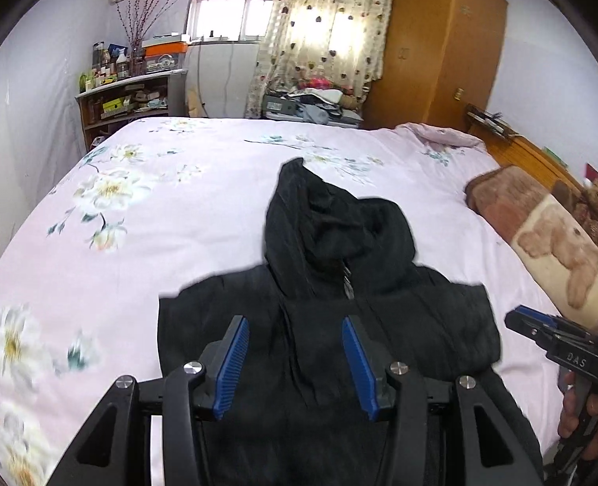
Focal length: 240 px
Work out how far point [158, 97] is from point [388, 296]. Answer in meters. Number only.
1.664
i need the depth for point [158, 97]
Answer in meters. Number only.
1.146
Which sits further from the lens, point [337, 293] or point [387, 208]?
point [387, 208]
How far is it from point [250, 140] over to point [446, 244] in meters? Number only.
0.673
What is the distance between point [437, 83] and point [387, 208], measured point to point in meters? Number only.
1.208
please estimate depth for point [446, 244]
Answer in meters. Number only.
0.514
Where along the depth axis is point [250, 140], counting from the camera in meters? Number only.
0.756
